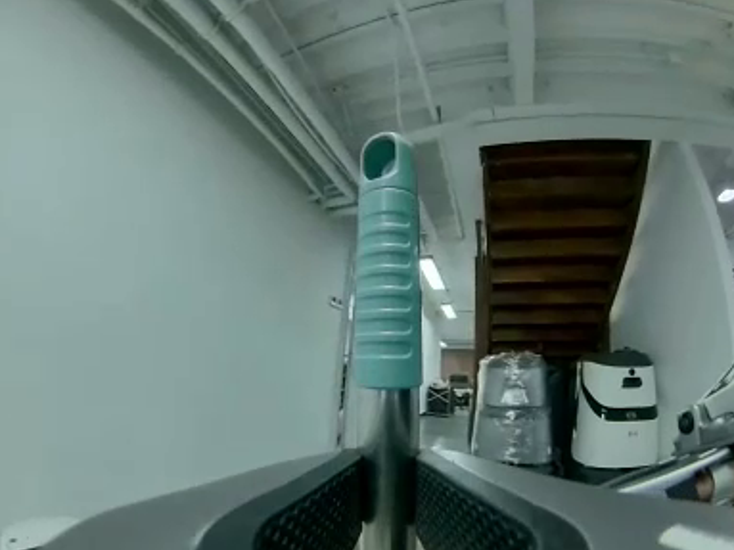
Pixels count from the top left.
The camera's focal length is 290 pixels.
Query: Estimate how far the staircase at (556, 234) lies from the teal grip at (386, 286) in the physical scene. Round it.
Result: Roughly 257 cm.
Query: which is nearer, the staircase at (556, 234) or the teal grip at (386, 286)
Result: The teal grip.
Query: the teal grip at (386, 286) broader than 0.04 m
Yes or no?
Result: No.
